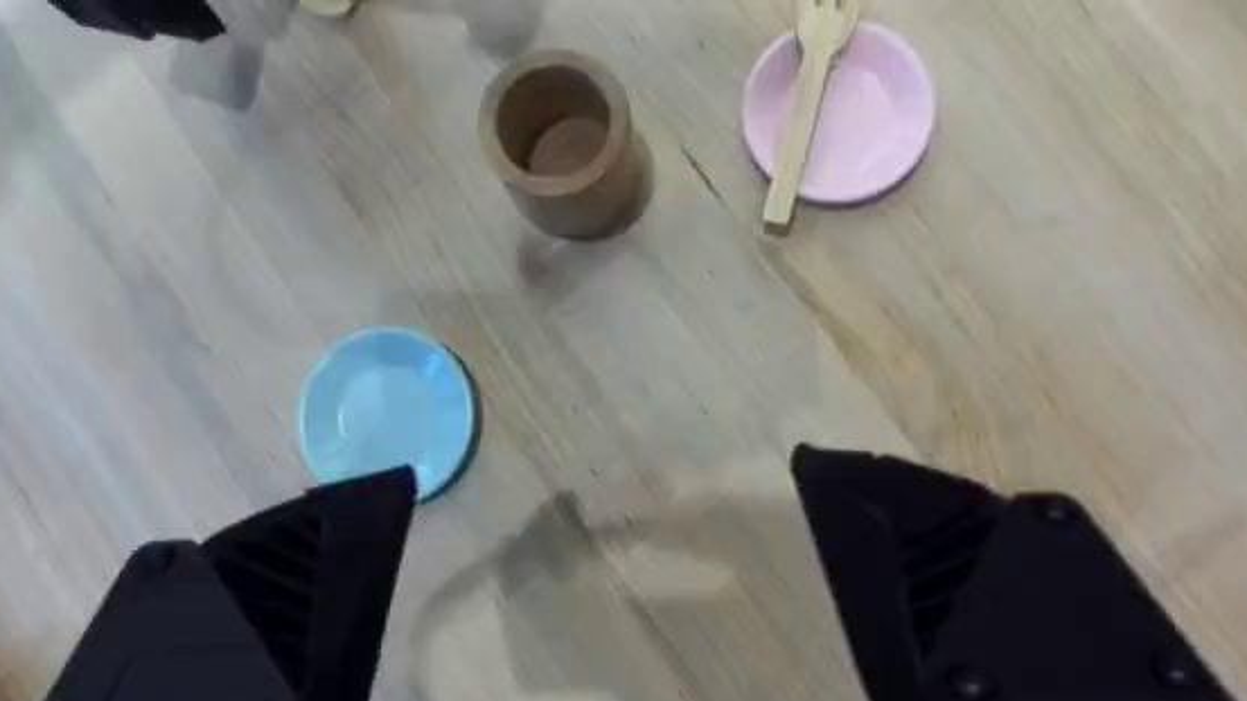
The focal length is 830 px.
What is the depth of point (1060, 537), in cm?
12.8
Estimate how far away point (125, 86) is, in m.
0.396
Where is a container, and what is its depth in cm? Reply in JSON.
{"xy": [560, 138], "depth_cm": 36.4}
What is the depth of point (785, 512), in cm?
34.4
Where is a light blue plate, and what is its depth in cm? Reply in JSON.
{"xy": [386, 406], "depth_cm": 36.5}
